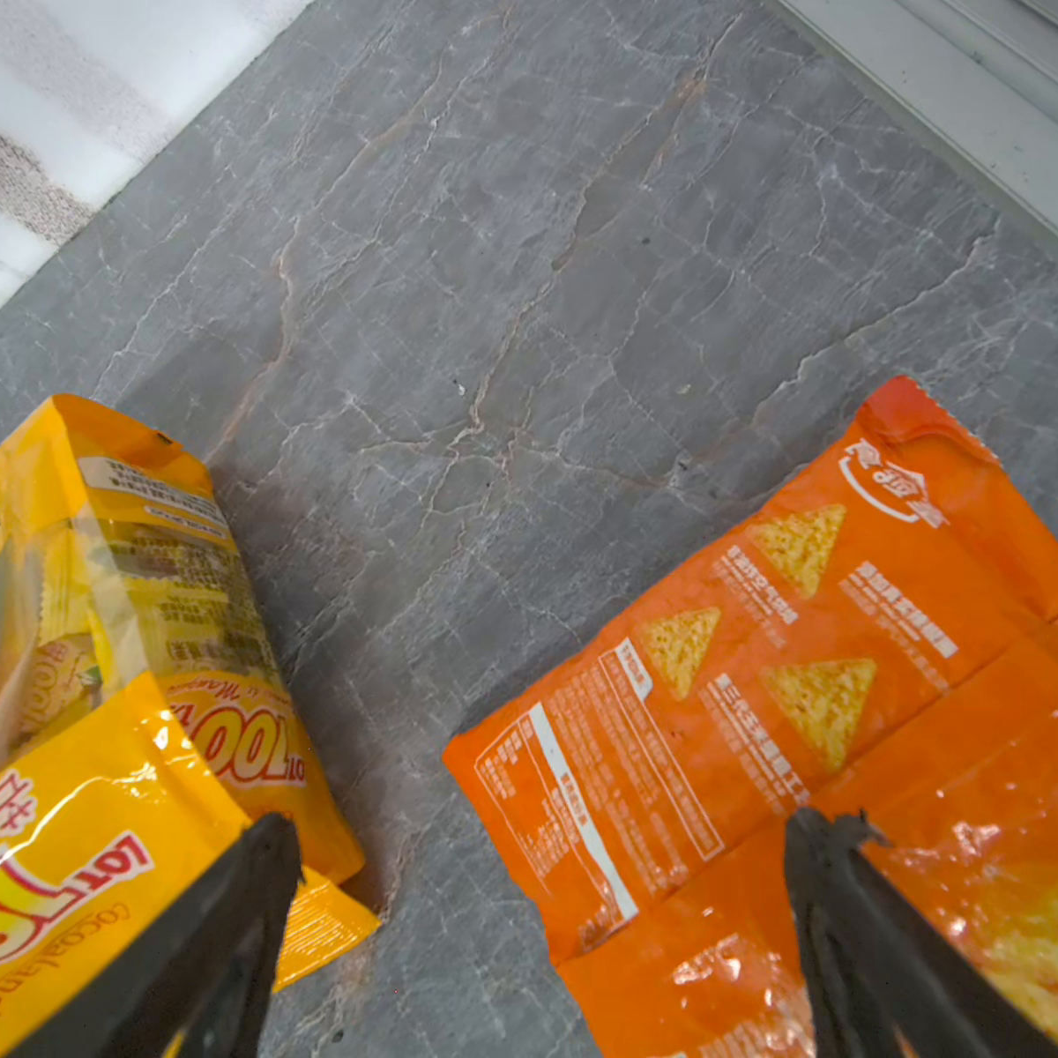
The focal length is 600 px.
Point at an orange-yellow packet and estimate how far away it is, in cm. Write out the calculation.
Pixel: (897, 567)
Endpoints: (496, 844), (1006, 478)
Apparent size = √((1006 - 496)² + (844 - 478)²) = 628 px
True size ≈ 14.1 cm
Distance from the camera = focal length × true size / apparent size = 600 × 14.1 / 628 = 13.5 cm
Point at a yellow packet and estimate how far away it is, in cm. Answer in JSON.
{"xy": [15, 699], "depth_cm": 13.9}
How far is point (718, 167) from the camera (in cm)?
18.4
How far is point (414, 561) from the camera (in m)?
0.19
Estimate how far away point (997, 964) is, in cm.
10.1
